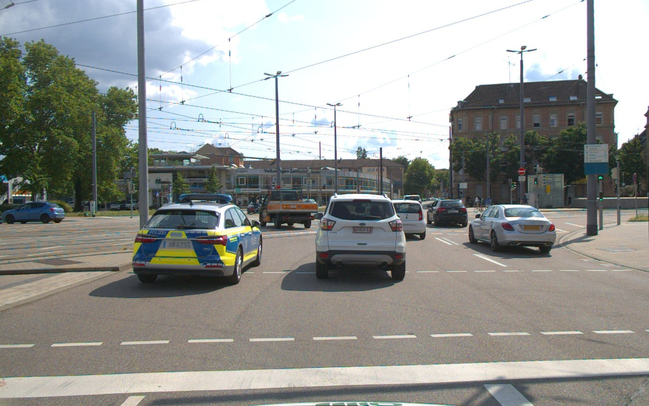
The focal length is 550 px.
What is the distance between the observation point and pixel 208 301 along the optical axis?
866cm

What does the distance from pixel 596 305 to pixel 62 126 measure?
65.6 meters

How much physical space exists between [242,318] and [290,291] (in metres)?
2.17

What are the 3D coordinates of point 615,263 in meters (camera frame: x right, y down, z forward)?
(7.59, 1.60, 14.49)

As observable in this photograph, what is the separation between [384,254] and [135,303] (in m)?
4.37

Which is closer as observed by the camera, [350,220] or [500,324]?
[500,324]

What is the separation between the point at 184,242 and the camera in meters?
9.15

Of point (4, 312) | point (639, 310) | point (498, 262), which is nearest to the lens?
point (4, 312)

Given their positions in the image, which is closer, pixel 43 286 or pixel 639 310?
pixel 639 310

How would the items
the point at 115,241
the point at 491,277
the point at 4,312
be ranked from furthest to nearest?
the point at 115,241
the point at 491,277
the point at 4,312

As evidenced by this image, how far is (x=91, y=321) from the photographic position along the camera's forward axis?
22.8ft

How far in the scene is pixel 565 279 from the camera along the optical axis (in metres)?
11.1

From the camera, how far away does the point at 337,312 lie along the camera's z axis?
753 centimetres

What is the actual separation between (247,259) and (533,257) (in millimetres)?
8608

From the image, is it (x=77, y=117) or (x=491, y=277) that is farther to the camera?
(x=77, y=117)

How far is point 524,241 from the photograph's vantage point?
16.2m

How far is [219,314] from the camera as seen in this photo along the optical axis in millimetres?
7421

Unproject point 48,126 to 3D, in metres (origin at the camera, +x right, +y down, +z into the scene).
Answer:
(-38.81, -9.66, 75.17)

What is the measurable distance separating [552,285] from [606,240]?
11.8m

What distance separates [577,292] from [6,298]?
9324 millimetres

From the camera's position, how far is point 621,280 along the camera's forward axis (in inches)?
436

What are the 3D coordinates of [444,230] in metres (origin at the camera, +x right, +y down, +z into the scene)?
(5.39, 1.40, 25.65)

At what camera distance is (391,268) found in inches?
422
